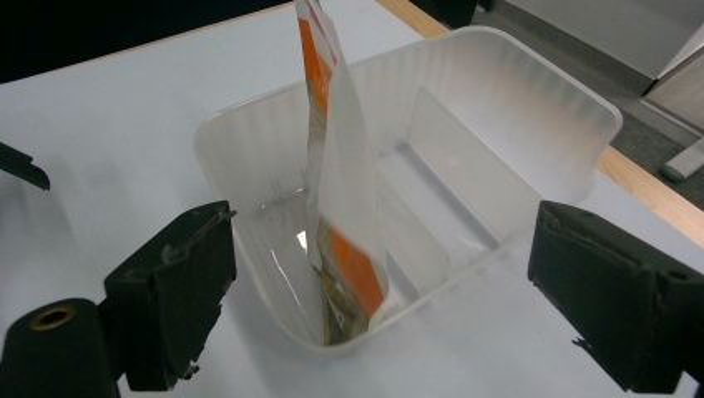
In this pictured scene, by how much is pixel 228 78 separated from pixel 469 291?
304mm

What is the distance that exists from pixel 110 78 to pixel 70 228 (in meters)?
0.177

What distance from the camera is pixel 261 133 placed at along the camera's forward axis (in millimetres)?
236

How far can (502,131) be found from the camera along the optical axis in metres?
0.299

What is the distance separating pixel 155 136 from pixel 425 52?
0.796ft

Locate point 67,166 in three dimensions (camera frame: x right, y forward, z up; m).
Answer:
(-0.238, 0.300, 0.027)

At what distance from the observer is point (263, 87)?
36.4 centimetres

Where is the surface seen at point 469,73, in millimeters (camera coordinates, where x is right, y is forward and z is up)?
(96, 294, 102)

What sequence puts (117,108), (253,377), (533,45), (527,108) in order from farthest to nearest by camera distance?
(533,45)
(117,108)
(527,108)
(253,377)

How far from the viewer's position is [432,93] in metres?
0.299

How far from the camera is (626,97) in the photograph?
1358 mm

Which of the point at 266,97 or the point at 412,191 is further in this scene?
the point at 412,191

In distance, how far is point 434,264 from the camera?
0.850 feet

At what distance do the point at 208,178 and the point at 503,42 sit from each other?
228mm

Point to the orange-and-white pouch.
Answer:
(336,199)

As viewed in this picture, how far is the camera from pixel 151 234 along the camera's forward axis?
0.874 ft

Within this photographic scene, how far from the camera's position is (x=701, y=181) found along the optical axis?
114.5 centimetres

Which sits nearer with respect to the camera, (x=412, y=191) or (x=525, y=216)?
(x=525, y=216)
